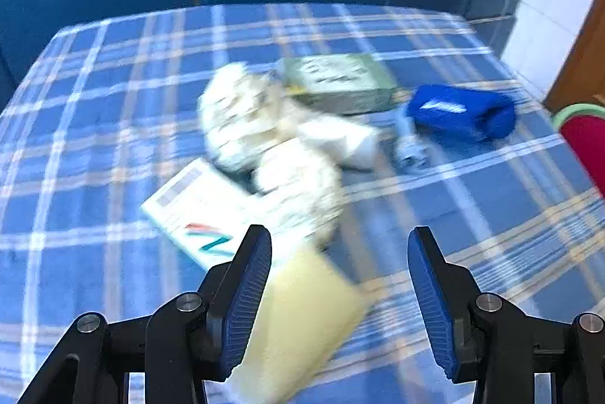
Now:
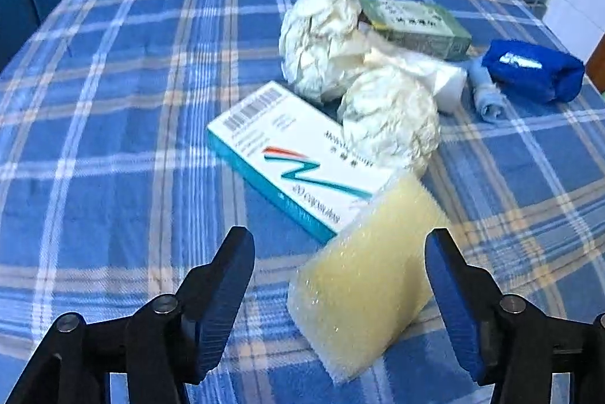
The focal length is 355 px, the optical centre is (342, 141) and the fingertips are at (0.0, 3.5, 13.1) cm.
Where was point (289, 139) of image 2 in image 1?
[207, 214]
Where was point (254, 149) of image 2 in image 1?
[179, 225]
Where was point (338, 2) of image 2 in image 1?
[240, 85]
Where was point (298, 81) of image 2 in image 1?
[218, 157]
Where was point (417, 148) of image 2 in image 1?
[317, 217]
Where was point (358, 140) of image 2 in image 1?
[265, 214]
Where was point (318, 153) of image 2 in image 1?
[231, 227]
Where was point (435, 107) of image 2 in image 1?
[336, 176]
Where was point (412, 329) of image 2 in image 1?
[318, 377]
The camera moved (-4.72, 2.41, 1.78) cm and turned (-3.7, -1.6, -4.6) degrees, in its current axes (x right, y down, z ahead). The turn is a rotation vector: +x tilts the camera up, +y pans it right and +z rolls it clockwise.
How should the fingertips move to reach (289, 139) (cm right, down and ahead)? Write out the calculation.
Same point in image 1: (207, 214)
Lens distortion: too large to triangulate
Depth: about 17.3 cm
Right of the camera = (x - centre x) * depth / focal length = (289 - 342) * 17.3 / 355 = -2.6 cm
Down from the camera = (y - centre y) * depth / focal length = (139 - 141) * 17.3 / 355 = -0.1 cm
Offset = (right, down, depth) - fingertips = (-2.6, -0.1, 17.3) - (0.0, 3.5, 13.1) = (-2.6, -3.6, 4.2) cm
Between the fingers? no
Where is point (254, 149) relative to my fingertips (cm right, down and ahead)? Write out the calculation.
Same point in image 1: (179, 225)
Lens distortion: too large to triangulate
Depth: about 16.6 cm
Right of the camera = (x - centre x) * depth / focal length = (254 - 342) * 16.6 / 355 = -4.1 cm
Down from the camera = (y - centre y) * depth / focal length = (149 - 141) * 16.6 / 355 = 0.4 cm
Offset = (right, down, depth) - fingertips = (-4.1, 0.4, 16.6) - (0.0, 3.5, 13.1) = (-4.1, -3.1, 3.5) cm
Between the fingers? no
